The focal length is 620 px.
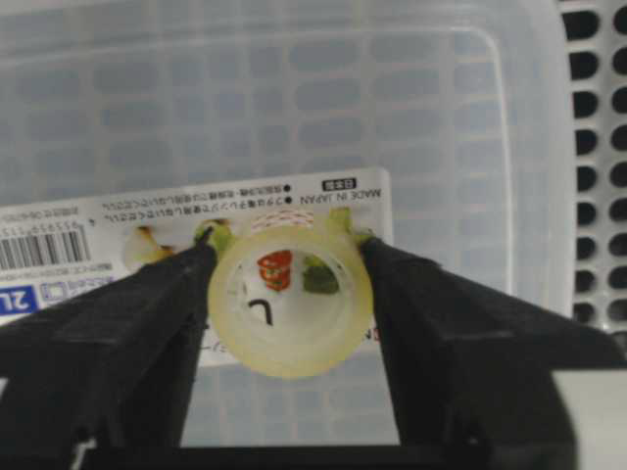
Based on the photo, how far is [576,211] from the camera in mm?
171

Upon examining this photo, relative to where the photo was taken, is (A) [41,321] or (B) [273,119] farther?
(B) [273,119]

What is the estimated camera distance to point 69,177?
166mm

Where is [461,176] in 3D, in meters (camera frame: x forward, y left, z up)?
(0.165, -0.042, 0.014)

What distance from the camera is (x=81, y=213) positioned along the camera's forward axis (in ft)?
0.55

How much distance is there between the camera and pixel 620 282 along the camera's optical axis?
178 mm

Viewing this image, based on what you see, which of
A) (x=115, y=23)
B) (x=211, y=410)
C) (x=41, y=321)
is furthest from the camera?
(x=211, y=410)

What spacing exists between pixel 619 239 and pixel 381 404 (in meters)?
0.08

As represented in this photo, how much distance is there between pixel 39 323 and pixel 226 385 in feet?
0.32

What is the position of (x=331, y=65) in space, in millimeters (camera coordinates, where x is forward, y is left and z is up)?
(157, -7, 42)

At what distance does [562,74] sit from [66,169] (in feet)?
0.43

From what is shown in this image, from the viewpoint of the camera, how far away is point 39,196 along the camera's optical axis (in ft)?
0.55

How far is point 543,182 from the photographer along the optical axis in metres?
0.17

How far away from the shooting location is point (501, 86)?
0.519 ft

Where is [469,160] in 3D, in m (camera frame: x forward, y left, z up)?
(0.164, -0.044, 0.019)

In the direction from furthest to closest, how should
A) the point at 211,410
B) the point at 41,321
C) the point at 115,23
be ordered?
1. the point at 211,410
2. the point at 115,23
3. the point at 41,321

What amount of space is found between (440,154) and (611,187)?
49mm

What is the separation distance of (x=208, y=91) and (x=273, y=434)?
0.10m

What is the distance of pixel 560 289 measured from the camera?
173 mm

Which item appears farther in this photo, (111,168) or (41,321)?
(111,168)

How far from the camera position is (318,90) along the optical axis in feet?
0.52

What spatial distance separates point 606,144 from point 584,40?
0.03 meters
